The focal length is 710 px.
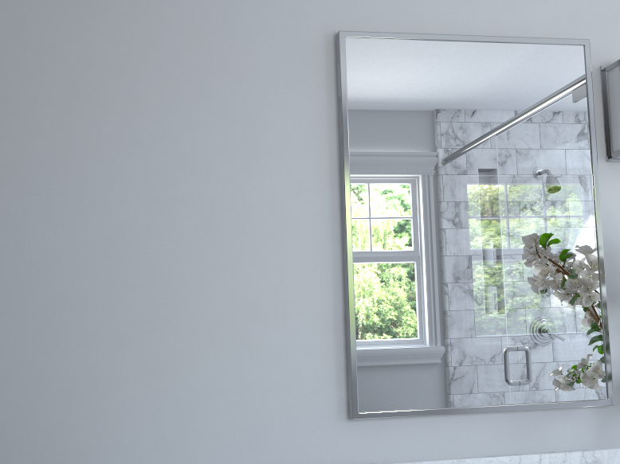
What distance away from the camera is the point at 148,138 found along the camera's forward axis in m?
1.73

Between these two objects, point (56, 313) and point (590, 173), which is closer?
point (56, 313)

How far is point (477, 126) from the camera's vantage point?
6.08 feet

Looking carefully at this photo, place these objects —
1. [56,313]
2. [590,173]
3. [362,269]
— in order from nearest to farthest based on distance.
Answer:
[56,313]
[362,269]
[590,173]

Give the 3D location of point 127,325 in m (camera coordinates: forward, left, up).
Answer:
(1.67, 0.43, -0.22)

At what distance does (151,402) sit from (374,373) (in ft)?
1.78

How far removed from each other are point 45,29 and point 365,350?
3.62 feet

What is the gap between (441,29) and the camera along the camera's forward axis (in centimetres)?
189

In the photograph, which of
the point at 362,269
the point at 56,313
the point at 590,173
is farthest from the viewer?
the point at 590,173

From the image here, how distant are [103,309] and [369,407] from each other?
68cm

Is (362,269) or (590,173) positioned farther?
(590,173)

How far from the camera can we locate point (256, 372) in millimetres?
1709

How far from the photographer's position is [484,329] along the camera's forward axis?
1793 millimetres

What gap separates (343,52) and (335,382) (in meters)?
0.83

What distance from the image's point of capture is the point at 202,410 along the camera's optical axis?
168cm

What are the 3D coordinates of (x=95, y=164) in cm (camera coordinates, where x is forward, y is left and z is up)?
(170, 52, 16)

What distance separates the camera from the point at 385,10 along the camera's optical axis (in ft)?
6.14

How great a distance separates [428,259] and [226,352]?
55 centimetres

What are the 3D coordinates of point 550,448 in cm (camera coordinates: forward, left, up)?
(182, -62, -56)

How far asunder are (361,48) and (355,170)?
0.32 meters

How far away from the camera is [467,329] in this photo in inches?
70.3

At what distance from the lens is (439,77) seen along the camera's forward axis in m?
1.85

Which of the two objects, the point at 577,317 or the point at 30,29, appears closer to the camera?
the point at 30,29
